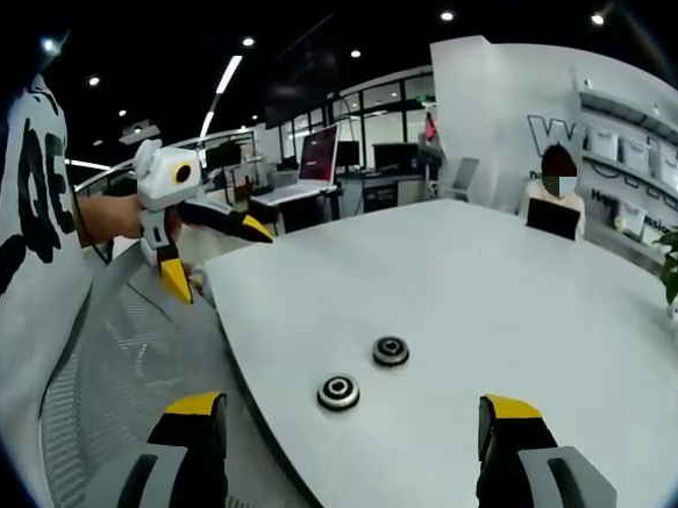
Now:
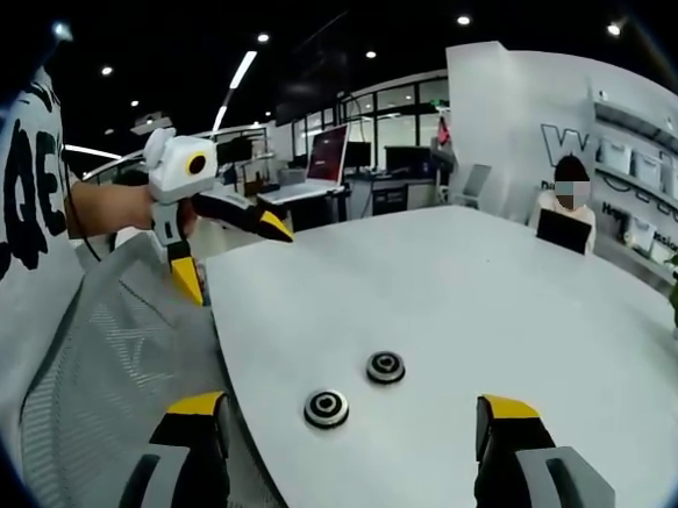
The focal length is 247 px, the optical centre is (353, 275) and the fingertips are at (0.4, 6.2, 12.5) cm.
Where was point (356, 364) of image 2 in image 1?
[362, 349]
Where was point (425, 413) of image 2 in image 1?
[430, 391]
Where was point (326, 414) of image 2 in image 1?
[338, 397]
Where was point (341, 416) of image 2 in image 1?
[353, 398]
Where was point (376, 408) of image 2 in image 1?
[384, 391]
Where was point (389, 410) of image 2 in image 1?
[396, 392]
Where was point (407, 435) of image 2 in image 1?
[416, 412]
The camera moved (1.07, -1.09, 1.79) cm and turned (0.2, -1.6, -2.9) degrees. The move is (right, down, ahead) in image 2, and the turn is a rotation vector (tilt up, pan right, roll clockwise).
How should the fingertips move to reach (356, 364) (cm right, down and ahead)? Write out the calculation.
Match in image 1: (362, 349)
Lens distortion: too large to triangulate
Depth: about 28.7 cm
Right of the camera: about 0.4 cm
Down from the camera: about 10.8 cm
Offset = (right, down, depth) - fingertips = (0.4, 10.8, 28.7) - (0.4, 6.2, 12.5) = (0.0, 4.6, 16.2) cm
Between the fingers? no
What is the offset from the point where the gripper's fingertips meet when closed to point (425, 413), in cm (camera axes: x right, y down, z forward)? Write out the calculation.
Match in image 1: (430, 391)
Lens distortion: too large to triangulate
Depth: about 22.0 cm
Right of the camera: about 7.5 cm
Down from the camera: about 14.3 cm
Offset = (right, down, depth) - fingertips = (7.5, 14.3, 22.0) - (0.4, 6.2, 12.5) = (7.1, 8.1, 9.5) cm
Between the fingers? no
